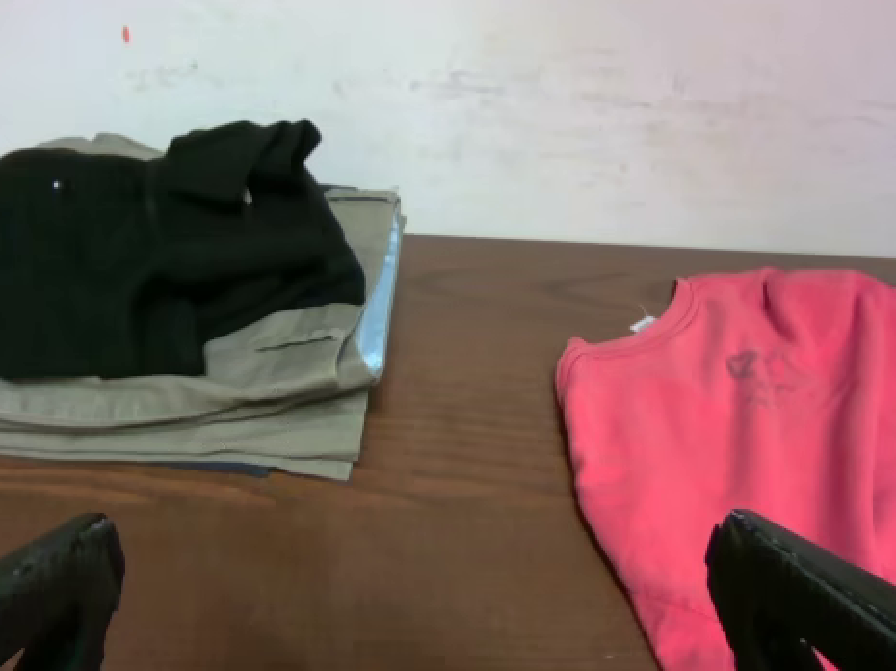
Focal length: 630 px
Prompt: The distance from the gripper fingertips to the T-shirt located at x=806, y=403 is what, in cm?
Response: 40.7 cm

